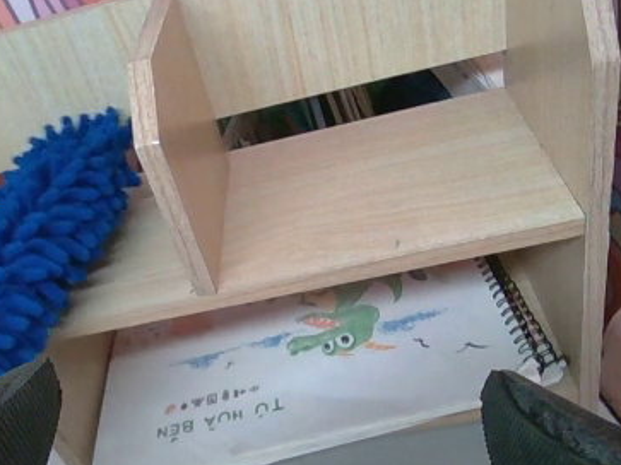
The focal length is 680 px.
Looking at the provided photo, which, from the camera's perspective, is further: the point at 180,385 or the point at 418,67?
the point at 180,385

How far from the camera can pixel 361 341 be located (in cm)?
44.2

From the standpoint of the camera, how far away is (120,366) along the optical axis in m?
0.476

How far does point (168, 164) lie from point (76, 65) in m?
0.150

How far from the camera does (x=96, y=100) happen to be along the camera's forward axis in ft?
1.380

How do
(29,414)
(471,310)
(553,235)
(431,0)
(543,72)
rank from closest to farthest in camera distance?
(29,414) < (553,235) < (543,72) < (431,0) < (471,310)

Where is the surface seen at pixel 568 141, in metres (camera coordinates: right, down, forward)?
(0.121, -0.042, 0.329)

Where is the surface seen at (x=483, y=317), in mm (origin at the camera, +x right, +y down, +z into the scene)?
(110, 55, 434)

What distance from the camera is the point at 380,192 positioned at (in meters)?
0.378

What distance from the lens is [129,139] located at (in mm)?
399

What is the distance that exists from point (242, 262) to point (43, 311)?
4.01 inches

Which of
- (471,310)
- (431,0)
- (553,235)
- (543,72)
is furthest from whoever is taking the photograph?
(471,310)

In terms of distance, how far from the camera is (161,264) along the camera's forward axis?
37.2 centimetres

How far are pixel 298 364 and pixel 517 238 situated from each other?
174mm

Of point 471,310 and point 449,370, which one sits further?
point 471,310

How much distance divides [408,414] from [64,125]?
0.888 feet

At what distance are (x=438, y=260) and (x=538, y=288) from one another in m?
0.138

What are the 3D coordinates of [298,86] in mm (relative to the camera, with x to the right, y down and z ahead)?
(-8, -88, 423)

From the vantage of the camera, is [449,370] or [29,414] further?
[449,370]

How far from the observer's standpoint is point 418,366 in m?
0.415

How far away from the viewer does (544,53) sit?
34.2 cm

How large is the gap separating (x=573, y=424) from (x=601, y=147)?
220 mm

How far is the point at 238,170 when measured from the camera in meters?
0.433
